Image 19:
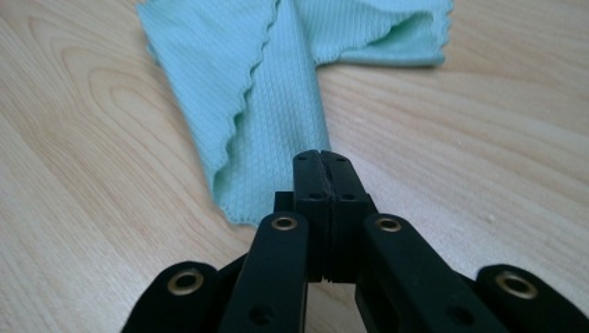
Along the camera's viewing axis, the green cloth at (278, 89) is 12.6 cm out.
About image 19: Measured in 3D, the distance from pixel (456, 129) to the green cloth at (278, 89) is 7.9 cm.
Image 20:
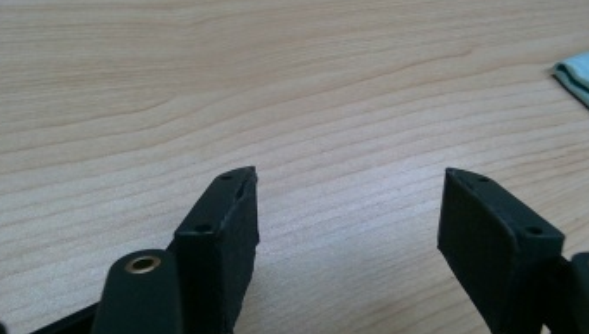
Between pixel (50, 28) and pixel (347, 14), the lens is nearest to pixel (50, 28).
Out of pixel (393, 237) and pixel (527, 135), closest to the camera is pixel (393, 237).
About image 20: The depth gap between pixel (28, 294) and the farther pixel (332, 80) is 6.7 cm.
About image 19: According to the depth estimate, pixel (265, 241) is 6.4 cm from the camera.
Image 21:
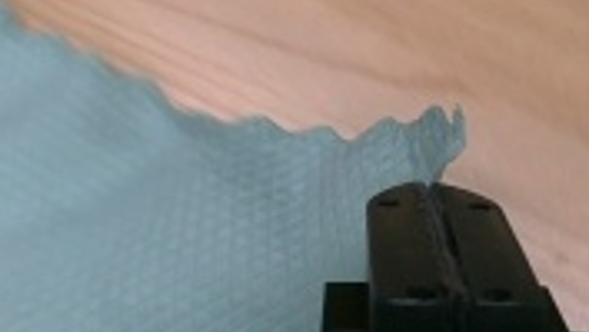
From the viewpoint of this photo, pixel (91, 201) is 14.7 cm away.
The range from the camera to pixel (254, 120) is 15.3 cm.
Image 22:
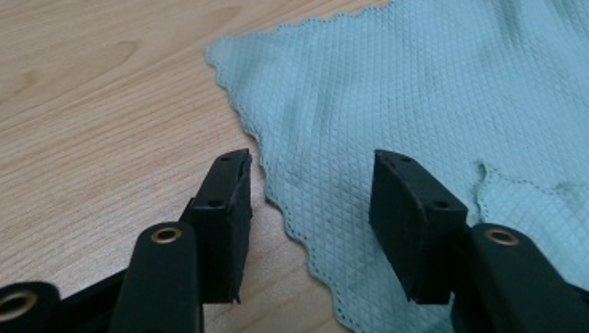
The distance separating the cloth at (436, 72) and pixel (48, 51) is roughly 16.6 cm.
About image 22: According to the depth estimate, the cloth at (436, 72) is 14.6 cm from the camera.
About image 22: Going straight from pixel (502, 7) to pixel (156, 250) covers 19.1 cm.
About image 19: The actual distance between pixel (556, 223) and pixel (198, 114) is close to 14.3 cm.
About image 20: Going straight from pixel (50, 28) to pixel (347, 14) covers 14.4 cm.
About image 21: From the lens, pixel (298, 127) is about 15.3 cm away.
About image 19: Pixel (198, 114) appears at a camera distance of 12.6 cm.
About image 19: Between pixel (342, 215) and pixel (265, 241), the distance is 2.1 cm.
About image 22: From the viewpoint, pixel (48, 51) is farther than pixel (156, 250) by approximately 8.2 cm.
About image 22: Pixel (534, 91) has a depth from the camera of 14.2 cm.
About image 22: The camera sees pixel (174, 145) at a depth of 12.2 cm.
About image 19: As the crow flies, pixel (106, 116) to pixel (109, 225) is 5.9 cm.
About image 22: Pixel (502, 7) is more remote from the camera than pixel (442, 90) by 3.0 cm.
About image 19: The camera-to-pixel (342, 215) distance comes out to 7.4 cm.
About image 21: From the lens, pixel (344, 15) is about 16.5 cm away.
